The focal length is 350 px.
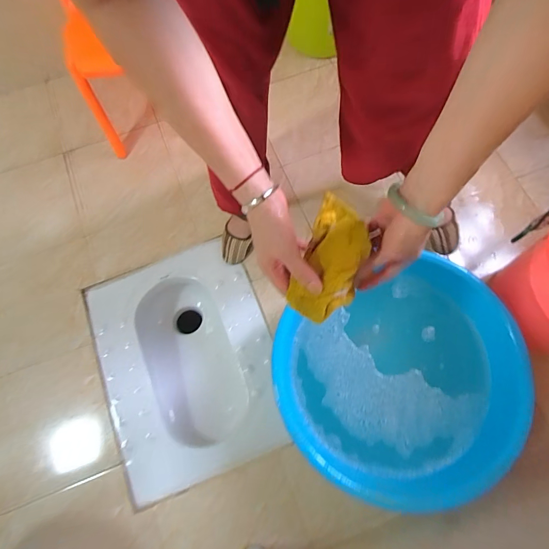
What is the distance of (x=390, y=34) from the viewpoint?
536 millimetres

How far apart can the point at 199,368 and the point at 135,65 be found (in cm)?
80.3

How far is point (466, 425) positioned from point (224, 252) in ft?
2.24

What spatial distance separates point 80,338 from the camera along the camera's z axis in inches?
36.00

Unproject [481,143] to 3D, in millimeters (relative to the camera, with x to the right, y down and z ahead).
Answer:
(178, -113, 305)

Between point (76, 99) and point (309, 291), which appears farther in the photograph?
point (76, 99)

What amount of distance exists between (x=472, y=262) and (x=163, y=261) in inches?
34.38

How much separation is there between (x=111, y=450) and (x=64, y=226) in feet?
2.01

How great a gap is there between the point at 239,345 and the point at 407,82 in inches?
26.07

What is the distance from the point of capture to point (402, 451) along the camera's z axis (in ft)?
2.35

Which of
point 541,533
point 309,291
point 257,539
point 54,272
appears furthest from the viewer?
point 54,272

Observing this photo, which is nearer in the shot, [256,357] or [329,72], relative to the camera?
[256,357]

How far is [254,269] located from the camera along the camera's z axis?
946mm

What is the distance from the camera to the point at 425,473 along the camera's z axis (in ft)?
2.31

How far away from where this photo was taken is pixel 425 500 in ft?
2.24

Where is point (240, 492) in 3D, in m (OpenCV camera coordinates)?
(-0.076, 0.487, 0.793)

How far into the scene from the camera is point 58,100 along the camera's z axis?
1131mm

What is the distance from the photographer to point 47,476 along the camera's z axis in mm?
843

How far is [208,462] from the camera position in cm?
82.8

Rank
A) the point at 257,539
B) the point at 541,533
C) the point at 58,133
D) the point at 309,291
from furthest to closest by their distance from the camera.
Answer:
the point at 58,133 > the point at 257,539 > the point at 541,533 > the point at 309,291

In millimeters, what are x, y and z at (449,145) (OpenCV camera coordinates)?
(159, -117, 323)

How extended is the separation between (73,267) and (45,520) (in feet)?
1.94

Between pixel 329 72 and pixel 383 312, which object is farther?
pixel 329 72
